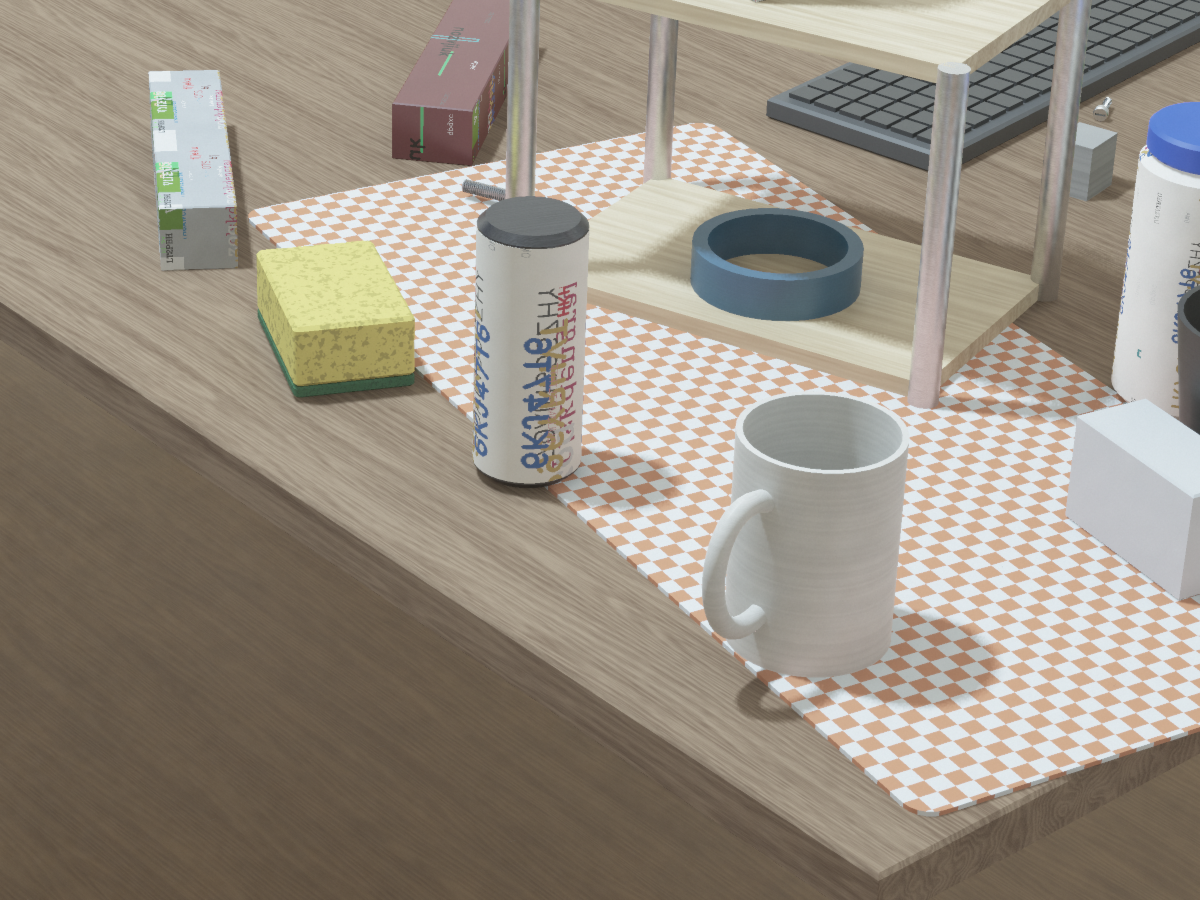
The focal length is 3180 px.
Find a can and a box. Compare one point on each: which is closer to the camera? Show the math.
Can: at (529, 340), depth ≈ 149.5 cm
Box: at (192, 171), depth ≈ 176.7 cm
Comparison: 149.5 < 176.7
Answer: can
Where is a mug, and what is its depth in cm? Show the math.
Position in the image: (810, 535)
Edge pixels: (790, 674), (816, 391)
Size in the image = √((816 − 790)² + (674 − 391)²) = 284 px
Physical size ≈ 12.6 cm
Distance from the camera = focal length × physical size / size in the image = 3180 × 12.6 / 284 = 141.1 cm
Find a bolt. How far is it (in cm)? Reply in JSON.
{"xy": [1102, 110], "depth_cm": 197.1}
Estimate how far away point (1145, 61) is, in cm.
204.7
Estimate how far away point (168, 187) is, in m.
1.75
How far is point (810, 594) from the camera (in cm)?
137.7
